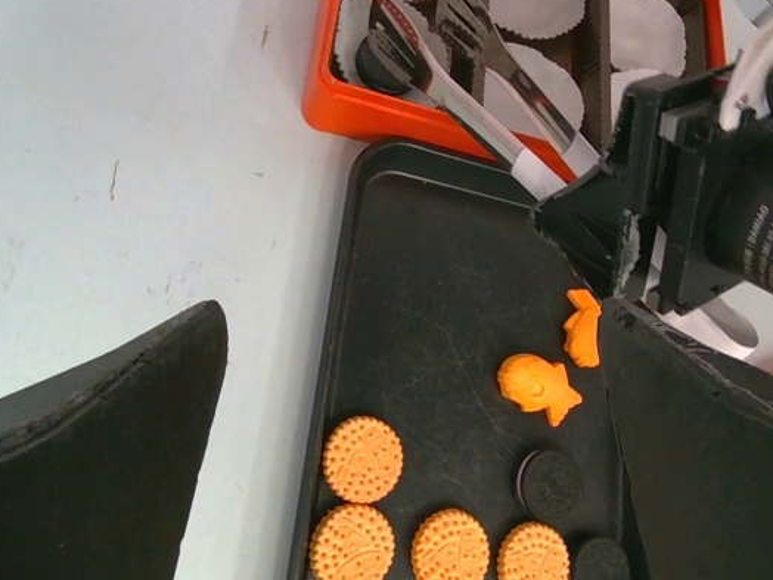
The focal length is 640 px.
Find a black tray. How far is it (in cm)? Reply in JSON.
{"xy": [452, 282], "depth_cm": 43.0}
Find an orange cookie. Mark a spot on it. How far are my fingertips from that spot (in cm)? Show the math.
Where the fingertips would meet: at (410, 316), depth ≈ 14.9 cm
Orange cookie: at (452, 539), depth ≈ 37.2 cm
Forward = object depth - fingertip depth = 37.2 - 14.9 = 22.3 cm
Right of the fingertips ≈ 2.2 cm
Down from the fingertips ≈ 15.8 cm
Straight-line distance = √(forward² + right² + down²) = √(22.3² + 2.2² + 15.8²) = 27.4 cm
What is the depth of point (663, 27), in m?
0.549
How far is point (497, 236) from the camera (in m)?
0.452
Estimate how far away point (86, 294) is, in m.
0.348
